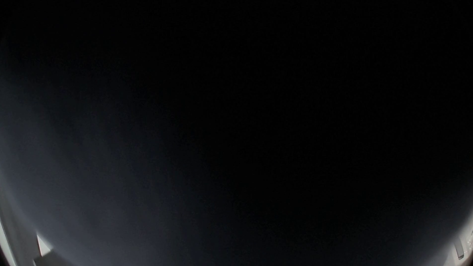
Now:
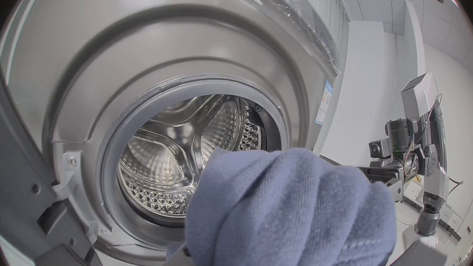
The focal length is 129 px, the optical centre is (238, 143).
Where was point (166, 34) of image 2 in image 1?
out of view
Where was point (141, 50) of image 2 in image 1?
out of view
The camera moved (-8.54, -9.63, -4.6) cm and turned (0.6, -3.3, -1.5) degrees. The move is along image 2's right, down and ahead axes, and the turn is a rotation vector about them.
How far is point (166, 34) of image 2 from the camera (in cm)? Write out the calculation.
Same point in image 1: out of view, so can't triangulate
Estimated depth ≈ 8.6 cm
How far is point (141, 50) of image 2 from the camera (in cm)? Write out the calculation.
Same point in image 1: out of view, so can't triangulate
Estimated depth ≈ 8.2 cm
